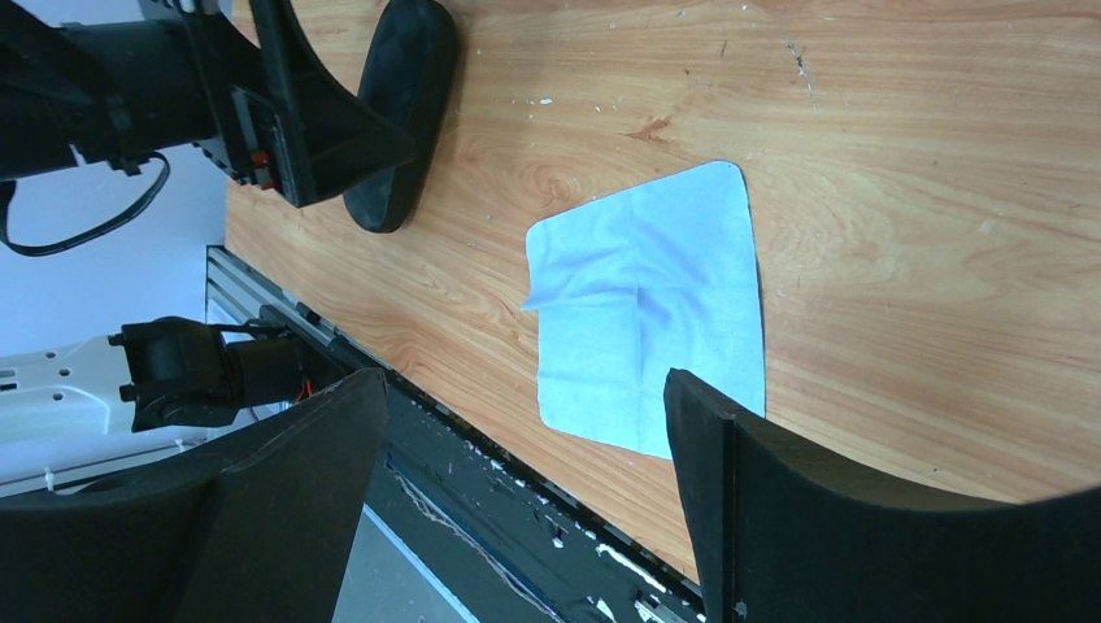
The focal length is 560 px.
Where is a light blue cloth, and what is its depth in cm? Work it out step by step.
Position in the image: (644, 299)
Opposite edges: (626, 191), (666, 457)
Size in the image = √((666 − 626)² + (457 − 191)²) = 269 px
Physical size ≈ 13.2 cm
Distance = focal length × physical size ÷ size in the image = 560 × 13.2 ÷ 269 = 27.5 cm
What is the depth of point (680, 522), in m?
0.270
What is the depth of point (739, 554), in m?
0.094
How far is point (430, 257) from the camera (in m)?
0.398
